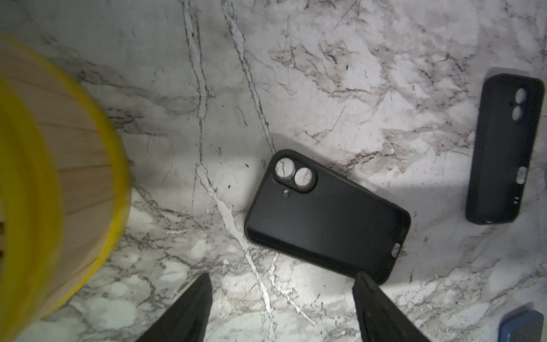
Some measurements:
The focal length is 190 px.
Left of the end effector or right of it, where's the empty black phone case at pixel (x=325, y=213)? right
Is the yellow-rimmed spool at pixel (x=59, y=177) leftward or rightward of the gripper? left
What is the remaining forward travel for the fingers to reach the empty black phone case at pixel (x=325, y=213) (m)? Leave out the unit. 0.073
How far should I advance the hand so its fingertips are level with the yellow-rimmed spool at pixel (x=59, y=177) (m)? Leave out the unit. 0.009
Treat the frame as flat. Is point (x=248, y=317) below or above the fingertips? below
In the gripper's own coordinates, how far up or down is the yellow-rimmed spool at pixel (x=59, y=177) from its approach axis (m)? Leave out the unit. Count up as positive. 0.052
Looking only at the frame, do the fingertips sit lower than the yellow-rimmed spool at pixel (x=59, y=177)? yes
